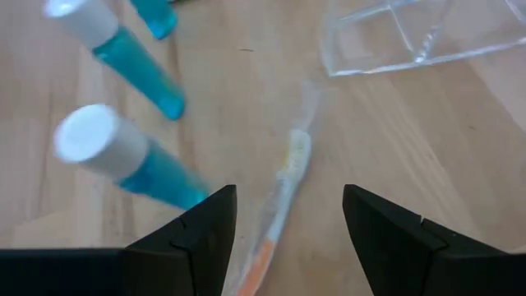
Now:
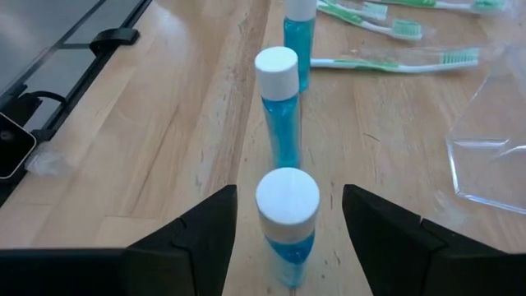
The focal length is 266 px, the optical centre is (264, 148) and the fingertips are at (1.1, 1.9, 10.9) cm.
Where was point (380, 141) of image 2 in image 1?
[255, 51]
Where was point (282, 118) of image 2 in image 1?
[119, 58]
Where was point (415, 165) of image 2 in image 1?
[291, 63]
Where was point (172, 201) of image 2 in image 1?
[76, 190]
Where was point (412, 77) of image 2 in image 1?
out of view
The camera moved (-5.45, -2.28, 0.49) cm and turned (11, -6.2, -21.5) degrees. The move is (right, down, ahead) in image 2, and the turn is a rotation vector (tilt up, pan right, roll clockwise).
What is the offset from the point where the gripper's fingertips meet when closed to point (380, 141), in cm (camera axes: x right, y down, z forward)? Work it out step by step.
In image 1: (255, 51)
Lens distortion: small
With the camera's turn undone = (255, 51) rotated by (-11, 6.2, 21.5) degrees = (309, 113)
Shift in x = 309 − 380 = -71 px
Pixels from centre = 309 − 264 = 45 px
Depth = (focal length × move right − pixels from centre × move ahead) / shift = (266 × (-5.45) − 45 × 0.49) / (-71) = (-1449.7 − 22.05) / (-71) = -1471.75 / (-71) = 20.7 cm
Right of the camera = (x − centre x) × depth / focal length = (380 − 264) × 20.7 / 266 = 9.0 cm
Down from the camera = (y − centre y) × depth / focal length = (141 − 148) × 20.7 / 266 = -0.5 cm
Offset = (right, down, depth) − fingertips = (9.0, -0.5, 20.7) − (1.1, 1.9, 10.9) = (7.9, -2.4, 9.8) cm
Between the fingers? no
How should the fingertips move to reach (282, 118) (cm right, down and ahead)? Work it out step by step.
In image 1: (119, 58)
Lens distortion: small
With the camera's turn undone = (119, 58) rotated by (-11, 6.2, 21.5) degrees = (190, 77)
Shift in x = 190 − 282 = -92 px
Pixels from centre = 190 − 264 = -74 px
Depth = (focal length × move right − pixels from centre × move ahead) / shift = (266 × (-5.45) − (-74) × 0.49) / (-92) = (-1449.7 − (-36.26)) / (-92) = -1413.44 / (-92) = 15.4 cm
Right of the camera = (x − centre x) × depth / focal length = (282 − 264) × 15.4 / 266 = 1.0 cm
Down from the camera = (y − centre y) × depth / focal length = (118 − 148) × 15.4 / 266 = -1.7 cm
Offset = (right, down, depth) − fingertips = (1.0, -1.7, 15.4) − (1.1, 1.9, 10.9) = (-0.1, -3.6, 4.5) cm
Between the fingers? no
